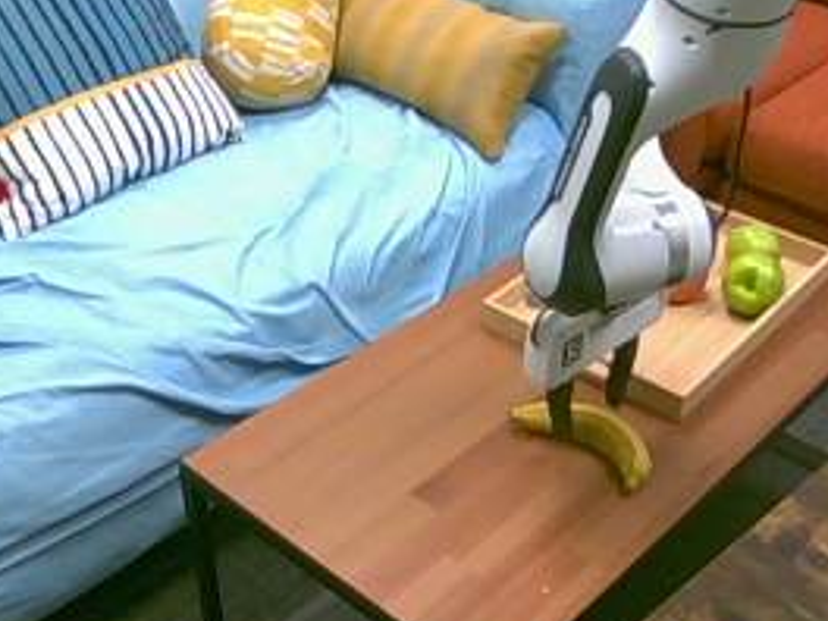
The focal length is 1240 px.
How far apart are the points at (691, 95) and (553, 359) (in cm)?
34.1
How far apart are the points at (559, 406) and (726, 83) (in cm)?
44.0
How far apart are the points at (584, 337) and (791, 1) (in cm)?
42.5
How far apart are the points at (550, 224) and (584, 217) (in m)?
0.049
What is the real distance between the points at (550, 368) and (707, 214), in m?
0.223
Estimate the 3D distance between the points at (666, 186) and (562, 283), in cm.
14.3
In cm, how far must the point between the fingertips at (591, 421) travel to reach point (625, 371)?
6.7
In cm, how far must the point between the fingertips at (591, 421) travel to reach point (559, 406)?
7.6
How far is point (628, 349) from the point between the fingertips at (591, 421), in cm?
9.1
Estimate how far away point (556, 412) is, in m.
1.318
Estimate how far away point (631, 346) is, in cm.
134.7
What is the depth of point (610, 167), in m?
1.017
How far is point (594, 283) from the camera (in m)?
1.075
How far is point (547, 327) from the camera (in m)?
1.222
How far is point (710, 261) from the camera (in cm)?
113.3
